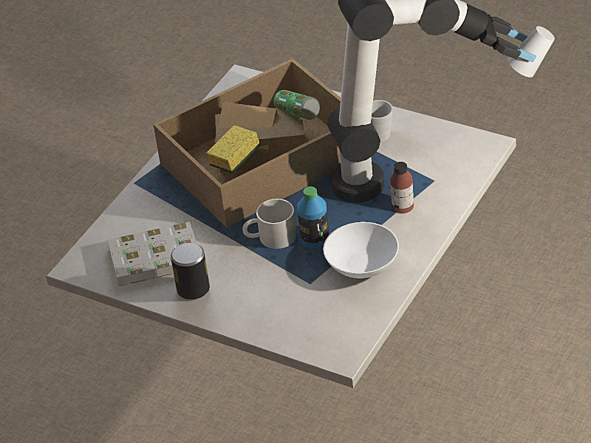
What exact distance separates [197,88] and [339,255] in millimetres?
2104

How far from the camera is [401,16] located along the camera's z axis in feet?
12.563

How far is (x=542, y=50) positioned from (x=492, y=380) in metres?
1.181

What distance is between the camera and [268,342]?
3.769 meters

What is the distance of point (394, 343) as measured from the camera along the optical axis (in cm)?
496.9

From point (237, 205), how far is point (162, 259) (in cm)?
22.2

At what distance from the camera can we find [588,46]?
5.924m

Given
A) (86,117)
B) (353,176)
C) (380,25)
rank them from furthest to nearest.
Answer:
(86,117), (353,176), (380,25)

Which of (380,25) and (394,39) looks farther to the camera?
(394,39)

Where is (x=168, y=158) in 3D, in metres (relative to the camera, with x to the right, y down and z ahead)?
(-0.303, -0.150, 4.185)

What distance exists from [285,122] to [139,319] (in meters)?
1.164

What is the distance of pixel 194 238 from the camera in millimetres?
3998

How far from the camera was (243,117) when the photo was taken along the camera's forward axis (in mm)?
4187

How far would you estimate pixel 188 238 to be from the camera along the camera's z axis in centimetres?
399.8

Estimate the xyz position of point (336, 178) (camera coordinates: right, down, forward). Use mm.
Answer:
(95, -101, 4098)

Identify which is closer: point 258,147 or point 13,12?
point 258,147

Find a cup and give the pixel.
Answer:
(382, 118)

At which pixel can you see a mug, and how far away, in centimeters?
[274,224], 393.7 centimeters

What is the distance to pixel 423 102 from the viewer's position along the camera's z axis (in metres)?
5.770
